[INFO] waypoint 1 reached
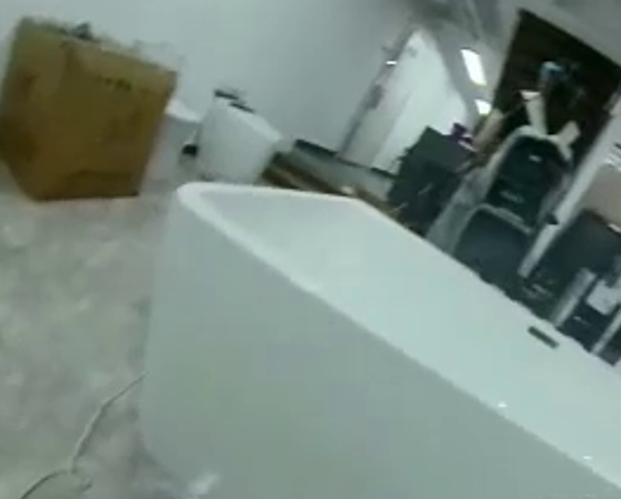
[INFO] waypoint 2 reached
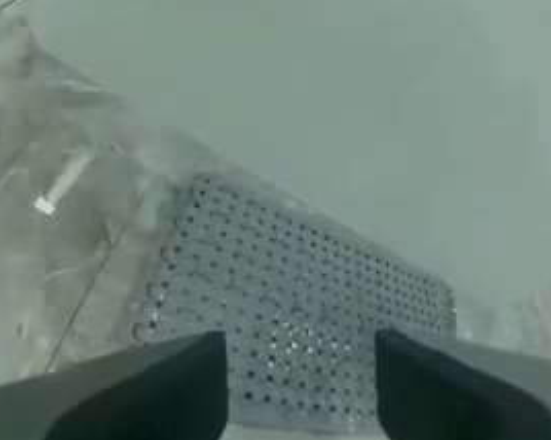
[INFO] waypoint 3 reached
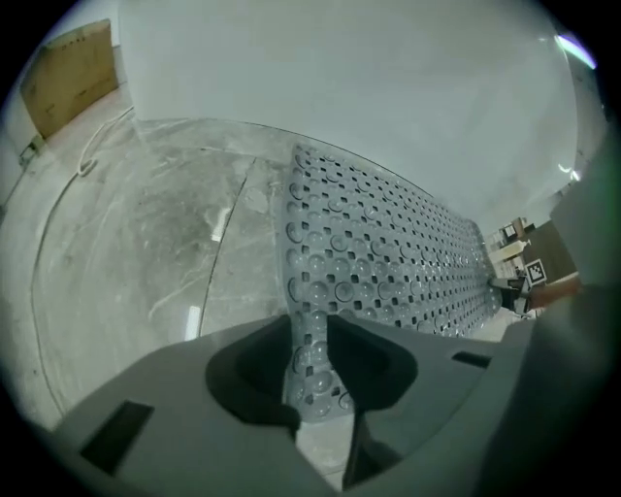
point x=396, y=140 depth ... 0.24 m.
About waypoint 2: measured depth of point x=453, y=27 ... 0.32 m.
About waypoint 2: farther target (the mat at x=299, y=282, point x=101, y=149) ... The mat at x=299, y=282.
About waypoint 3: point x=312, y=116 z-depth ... 0.22 m.
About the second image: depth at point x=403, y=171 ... 0.53 m.
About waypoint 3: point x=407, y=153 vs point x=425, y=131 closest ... Point x=425, y=131.
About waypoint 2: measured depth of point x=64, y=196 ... 0.39 m.
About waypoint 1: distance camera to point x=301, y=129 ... 4.19 m.
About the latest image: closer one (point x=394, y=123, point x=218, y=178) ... Point x=218, y=178.
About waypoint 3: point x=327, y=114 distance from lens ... 0.21 m.
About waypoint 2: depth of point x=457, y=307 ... 0.77 m.
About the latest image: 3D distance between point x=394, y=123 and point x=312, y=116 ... 0.16 m.
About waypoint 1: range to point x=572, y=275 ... 2.68 m.
